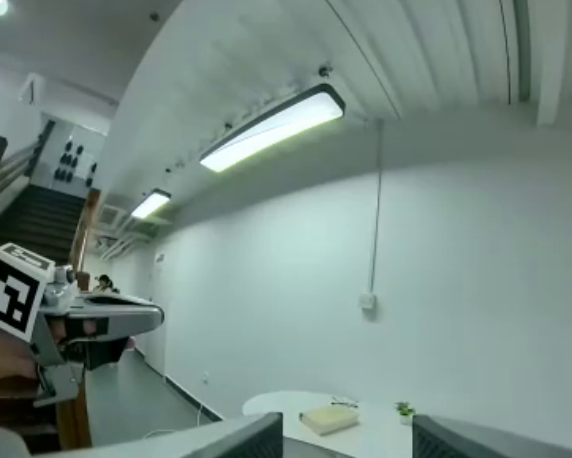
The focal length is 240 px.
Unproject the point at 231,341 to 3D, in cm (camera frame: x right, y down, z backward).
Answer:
(-52.0, 97.4, -198.1)

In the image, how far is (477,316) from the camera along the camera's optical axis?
2.709ft

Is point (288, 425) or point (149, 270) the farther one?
point (149, 270)

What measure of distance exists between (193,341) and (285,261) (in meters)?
1.569

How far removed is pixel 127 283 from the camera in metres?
5.199

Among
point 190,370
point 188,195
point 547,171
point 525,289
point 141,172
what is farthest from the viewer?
point 188,195

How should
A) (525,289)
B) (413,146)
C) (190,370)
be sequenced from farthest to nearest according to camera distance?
1. (190,370)
2. (413,146)
3. (525,289)

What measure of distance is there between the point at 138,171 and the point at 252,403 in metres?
2.834

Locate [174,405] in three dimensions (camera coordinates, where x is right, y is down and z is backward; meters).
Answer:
(-1.395, 1.900, -2.217)

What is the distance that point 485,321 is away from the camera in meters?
0.793

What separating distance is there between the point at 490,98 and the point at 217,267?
8.725ft

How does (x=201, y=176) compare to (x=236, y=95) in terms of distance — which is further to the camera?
(x=201, y=176)

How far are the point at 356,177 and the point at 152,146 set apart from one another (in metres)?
1.953

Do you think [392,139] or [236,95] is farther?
[236,95]

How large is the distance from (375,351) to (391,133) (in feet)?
4.719

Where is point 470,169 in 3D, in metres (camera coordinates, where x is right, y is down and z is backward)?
(0.982, -0.388, -1.104)

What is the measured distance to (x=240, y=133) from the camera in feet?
4.965

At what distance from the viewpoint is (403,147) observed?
4.764 ft

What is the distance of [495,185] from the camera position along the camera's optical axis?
981 millimetres

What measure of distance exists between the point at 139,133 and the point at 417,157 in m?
2.297

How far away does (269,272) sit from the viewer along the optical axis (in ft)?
6.202

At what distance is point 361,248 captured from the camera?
1.400 m

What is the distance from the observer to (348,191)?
1619 millimetres
